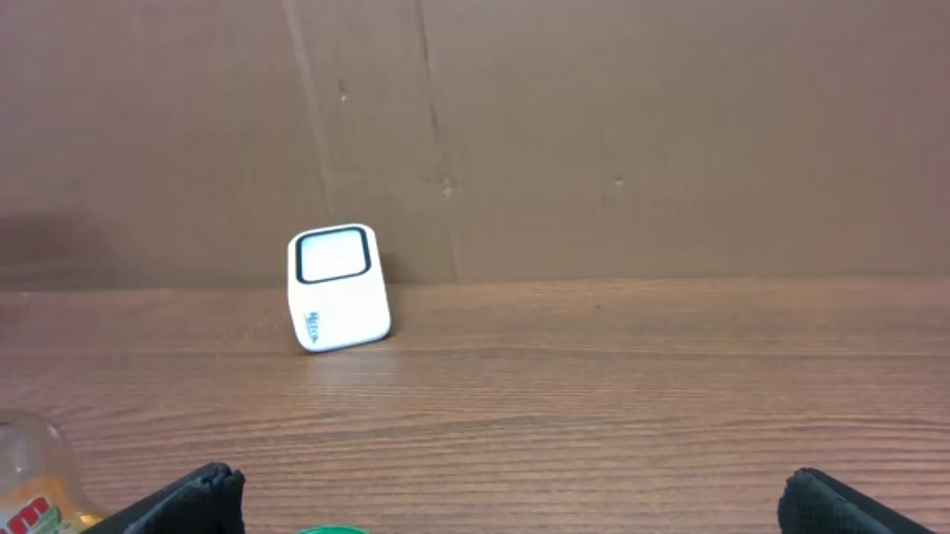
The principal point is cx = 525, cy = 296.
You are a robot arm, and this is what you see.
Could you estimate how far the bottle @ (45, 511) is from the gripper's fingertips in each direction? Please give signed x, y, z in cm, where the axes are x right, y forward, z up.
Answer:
-20.4, 13.2, -5.7
